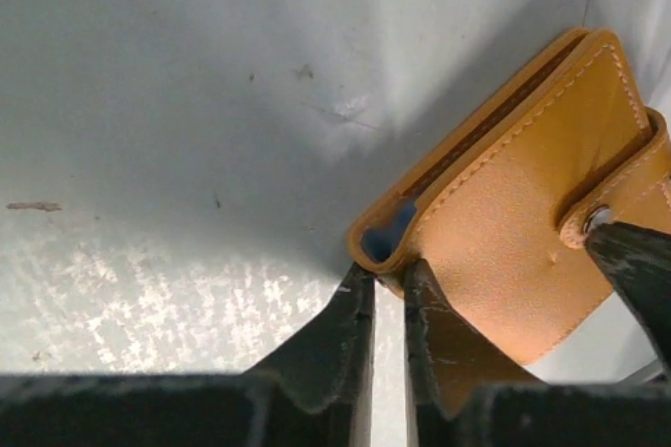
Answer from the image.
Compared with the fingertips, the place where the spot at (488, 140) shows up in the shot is higher.
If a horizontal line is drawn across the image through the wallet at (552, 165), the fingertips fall below it.
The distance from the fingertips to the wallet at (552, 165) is 0.048 m.
